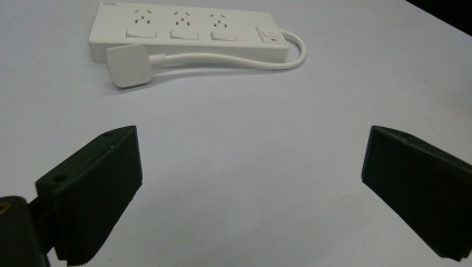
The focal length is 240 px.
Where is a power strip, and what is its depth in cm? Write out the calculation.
Pixel: (176, 30)
Opposite edges: (91, 31), (281, 31)
Apparent size = 281 − 91 = 190 px
True size ≈ 20.6 cm
Depth = focal length × true size / apparent size = 240 × 20.6 / 190 = 26.0 cm
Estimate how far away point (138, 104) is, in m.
0.221
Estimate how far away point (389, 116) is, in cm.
26.5
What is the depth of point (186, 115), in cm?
22.1
